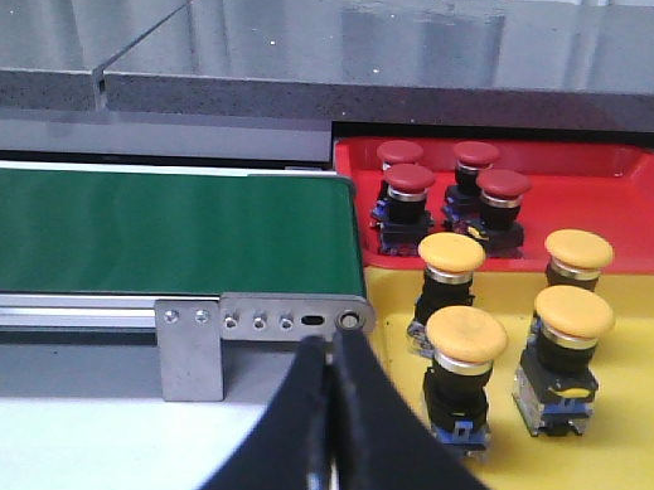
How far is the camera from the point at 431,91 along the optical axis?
0.590 metres

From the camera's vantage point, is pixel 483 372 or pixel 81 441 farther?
pixel 81 441

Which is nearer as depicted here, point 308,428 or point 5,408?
point 308,428

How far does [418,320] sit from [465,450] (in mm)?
91

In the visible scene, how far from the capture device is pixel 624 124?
1.994 feet

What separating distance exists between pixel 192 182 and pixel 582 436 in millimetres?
293

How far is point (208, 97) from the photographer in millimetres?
592

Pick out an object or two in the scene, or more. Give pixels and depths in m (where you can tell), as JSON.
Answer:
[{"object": "grey stone counter", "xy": [432, 52]}, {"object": "red tray", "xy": [636, 195], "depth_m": 0.608}]

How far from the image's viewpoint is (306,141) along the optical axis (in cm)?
63.2

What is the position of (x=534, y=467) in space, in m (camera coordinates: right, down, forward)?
(0.105, 0.112, 0.322)

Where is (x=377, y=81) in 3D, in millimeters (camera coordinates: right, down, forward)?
(49, -159, 596)

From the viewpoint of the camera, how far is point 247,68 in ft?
2.021

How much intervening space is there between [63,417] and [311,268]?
15.4 centimetres

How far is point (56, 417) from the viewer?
13.41 inches

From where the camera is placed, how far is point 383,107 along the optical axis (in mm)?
599

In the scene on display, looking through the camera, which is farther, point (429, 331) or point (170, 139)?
point (170, 139)

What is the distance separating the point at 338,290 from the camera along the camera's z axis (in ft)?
1.088

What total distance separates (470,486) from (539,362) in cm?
28.1
